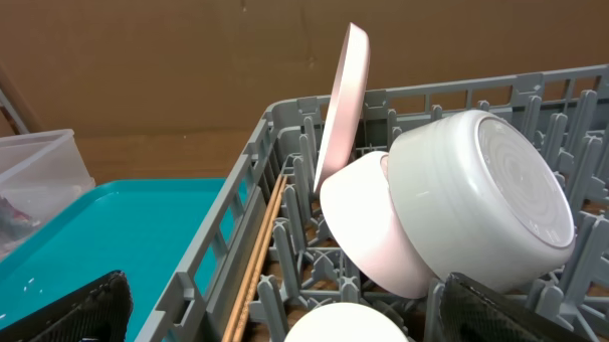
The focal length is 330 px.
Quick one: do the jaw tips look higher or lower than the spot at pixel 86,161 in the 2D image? Lower.
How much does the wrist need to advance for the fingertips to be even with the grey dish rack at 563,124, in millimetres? About 266 millimetres.
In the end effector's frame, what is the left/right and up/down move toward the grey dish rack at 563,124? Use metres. 0.297 metres right / 0.028 metres down.
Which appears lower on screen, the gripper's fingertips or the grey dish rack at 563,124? The gripper's fingertips.
